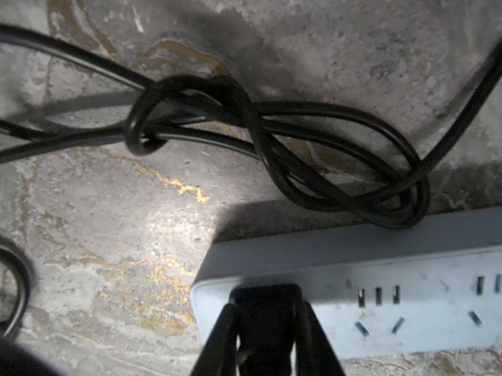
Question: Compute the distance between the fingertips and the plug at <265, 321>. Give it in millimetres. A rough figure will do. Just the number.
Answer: 11

